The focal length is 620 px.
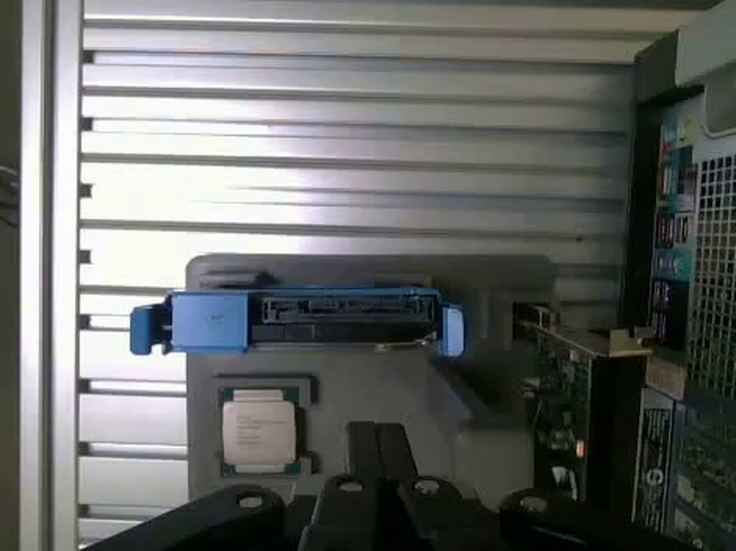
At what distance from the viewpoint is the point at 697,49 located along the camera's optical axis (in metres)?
0.298

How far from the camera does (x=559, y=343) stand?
30.9 cm

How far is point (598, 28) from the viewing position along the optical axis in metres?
0.371

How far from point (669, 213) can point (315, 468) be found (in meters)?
0.246

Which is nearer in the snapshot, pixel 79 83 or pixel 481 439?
pixel 481 439

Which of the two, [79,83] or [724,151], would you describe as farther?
[79,83]

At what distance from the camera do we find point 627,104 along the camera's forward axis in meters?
0.375

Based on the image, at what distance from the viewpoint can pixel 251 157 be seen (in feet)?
1.200

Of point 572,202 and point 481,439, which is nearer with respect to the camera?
point 481,439

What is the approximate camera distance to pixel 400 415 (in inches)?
14.55

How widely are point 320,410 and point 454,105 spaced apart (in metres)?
0.199

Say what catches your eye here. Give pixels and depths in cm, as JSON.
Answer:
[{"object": "cpu", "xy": [260, 428], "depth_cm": 35.2}]

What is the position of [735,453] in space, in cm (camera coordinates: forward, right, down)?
(28.6, 16.4, 7.9)

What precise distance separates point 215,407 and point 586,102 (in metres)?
0.286

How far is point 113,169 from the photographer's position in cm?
36.1

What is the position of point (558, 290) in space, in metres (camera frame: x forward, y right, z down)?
(0.380, 0.114, 0.009)

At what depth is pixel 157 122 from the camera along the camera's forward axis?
1.185 feet

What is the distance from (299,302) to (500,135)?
0.209 m
